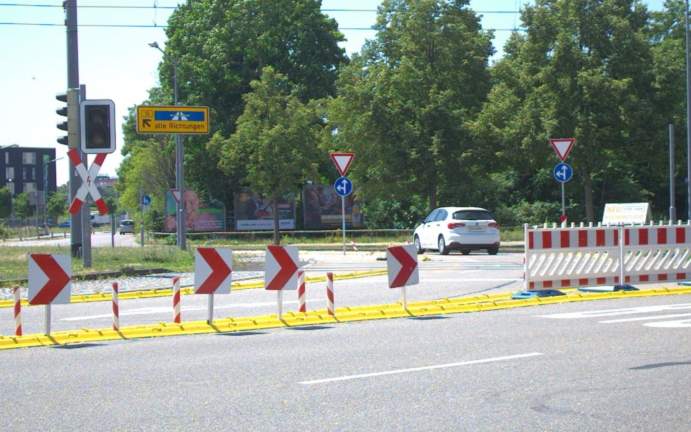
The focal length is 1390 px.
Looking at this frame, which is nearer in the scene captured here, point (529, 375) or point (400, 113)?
point (529, 375)

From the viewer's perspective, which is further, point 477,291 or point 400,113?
point 400,113

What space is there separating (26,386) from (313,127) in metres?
56.8

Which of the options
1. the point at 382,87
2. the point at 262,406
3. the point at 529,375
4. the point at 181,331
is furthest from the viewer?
the point at 382,87

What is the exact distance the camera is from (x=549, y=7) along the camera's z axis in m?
57.2

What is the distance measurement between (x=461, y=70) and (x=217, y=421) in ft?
190

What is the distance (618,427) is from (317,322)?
25.0 ft

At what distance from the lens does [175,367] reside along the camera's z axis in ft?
39.6

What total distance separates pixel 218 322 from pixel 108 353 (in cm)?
243

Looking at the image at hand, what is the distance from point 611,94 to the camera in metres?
54.7

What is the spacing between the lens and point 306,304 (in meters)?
18.9

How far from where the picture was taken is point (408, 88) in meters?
61.3

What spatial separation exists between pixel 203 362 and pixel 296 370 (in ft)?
3.30

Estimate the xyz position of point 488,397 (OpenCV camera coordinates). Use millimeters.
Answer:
(1057, 1335, 10260)

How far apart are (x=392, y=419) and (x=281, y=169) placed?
6031cm

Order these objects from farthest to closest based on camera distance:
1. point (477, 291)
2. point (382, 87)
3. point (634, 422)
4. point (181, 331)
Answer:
point (382, 87) → point (477, 291) → point (181, 331) → point (634, 422)

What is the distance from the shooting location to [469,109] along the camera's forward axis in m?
60.0

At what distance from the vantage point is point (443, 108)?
59.8 metres

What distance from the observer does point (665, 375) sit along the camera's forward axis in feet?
37.7

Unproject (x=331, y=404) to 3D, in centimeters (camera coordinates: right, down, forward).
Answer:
(-10, 136, 1006)

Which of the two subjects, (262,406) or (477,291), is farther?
(477,291)

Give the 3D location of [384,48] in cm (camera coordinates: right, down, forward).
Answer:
(178, -753, 6283)

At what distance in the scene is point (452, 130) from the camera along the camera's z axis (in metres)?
59.5
